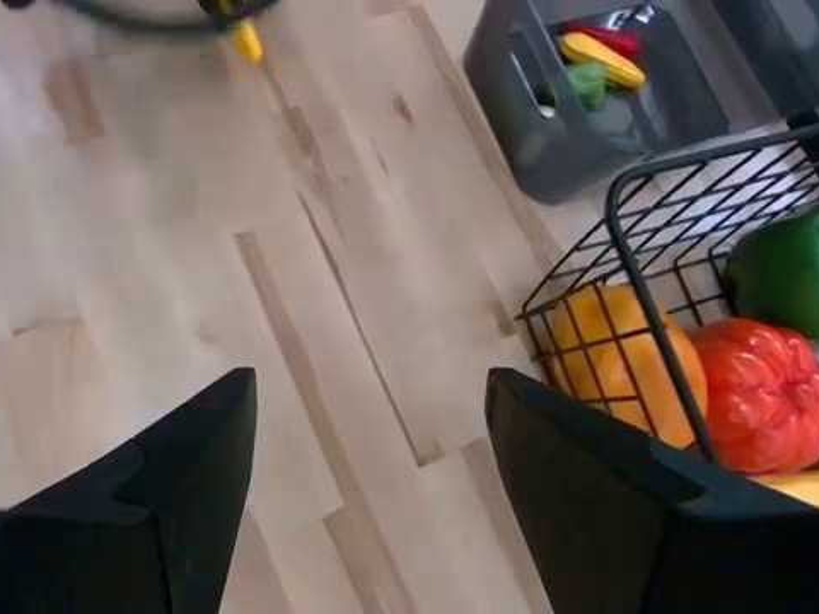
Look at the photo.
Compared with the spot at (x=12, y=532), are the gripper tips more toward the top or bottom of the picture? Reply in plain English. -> The gripper tips are nearer the top of the picture than the spot at (x=12, y=532).
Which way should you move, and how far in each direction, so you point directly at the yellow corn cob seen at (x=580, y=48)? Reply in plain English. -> 15 centimetres right and 9 centimetres up in the gripper's own frame.
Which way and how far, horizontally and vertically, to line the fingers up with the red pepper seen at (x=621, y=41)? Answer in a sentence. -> Go 18 centimetres right and 9 centimetres up.
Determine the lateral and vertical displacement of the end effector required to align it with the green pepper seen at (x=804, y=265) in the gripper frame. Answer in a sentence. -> The alignment correction needed for the green pepper seen at (x=804, y=265) in the gripper frame is 24 centimetres right and 3 centimetres down.
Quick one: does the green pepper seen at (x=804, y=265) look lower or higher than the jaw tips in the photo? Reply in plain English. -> In the photo, the green pepper seen at (x=804, y=265) appears higher than the jaw tips.
